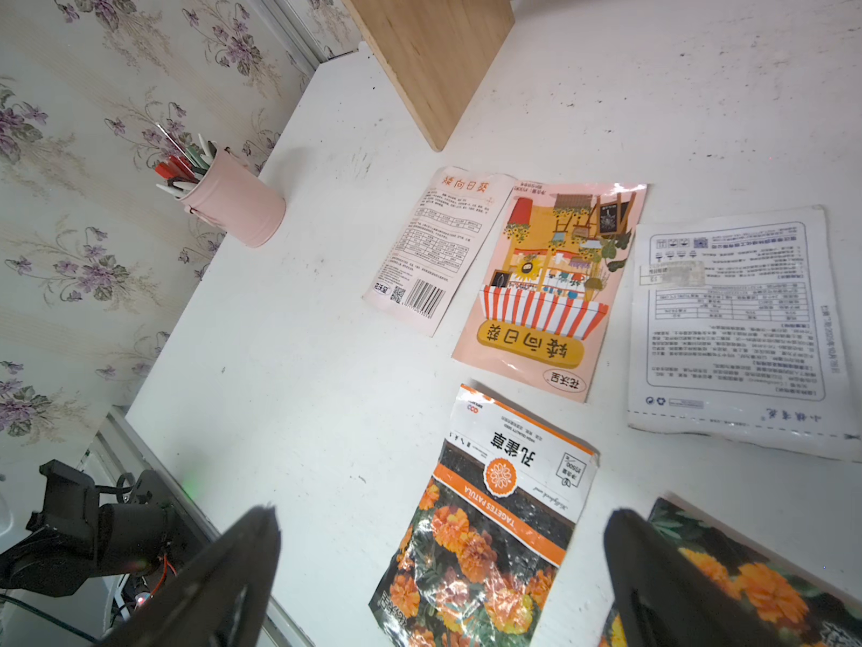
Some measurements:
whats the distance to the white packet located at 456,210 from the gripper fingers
From the fingertips, the distance to the white packet located at 456,210 comes to 33.5 cm.

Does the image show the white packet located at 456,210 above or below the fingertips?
In the image, the white packet located at 456,210 is above the fingertips.

